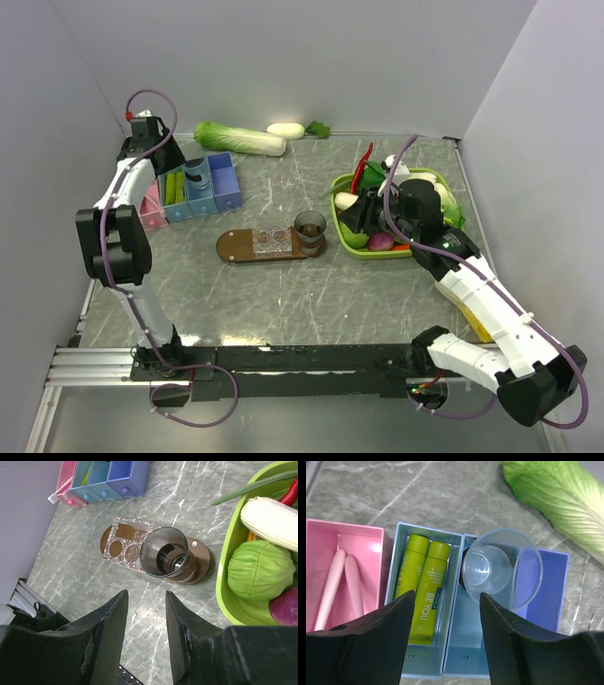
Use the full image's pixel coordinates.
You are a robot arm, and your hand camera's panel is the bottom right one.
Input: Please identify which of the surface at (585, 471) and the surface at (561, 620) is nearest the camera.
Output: surface at (585, 471)
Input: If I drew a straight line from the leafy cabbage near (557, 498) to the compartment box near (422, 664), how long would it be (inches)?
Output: 11.0
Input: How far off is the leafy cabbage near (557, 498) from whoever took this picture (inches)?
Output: 9.6
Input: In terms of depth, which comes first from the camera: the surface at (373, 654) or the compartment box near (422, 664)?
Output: surface at (373, 654)
